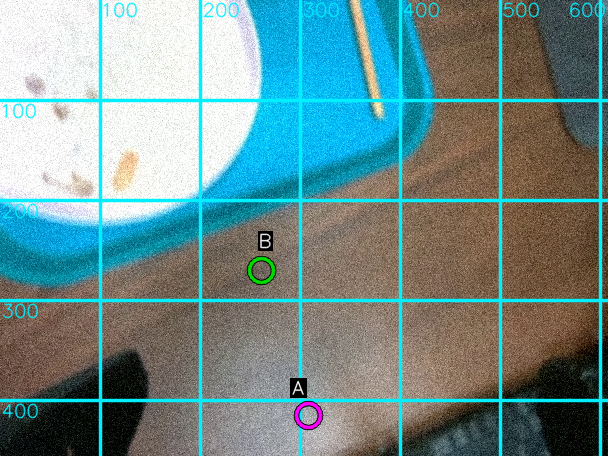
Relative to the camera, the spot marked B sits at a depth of 28.9 centimetres.
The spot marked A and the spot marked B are 11.4 centimetres apart.
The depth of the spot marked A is 30.3 centimetres.
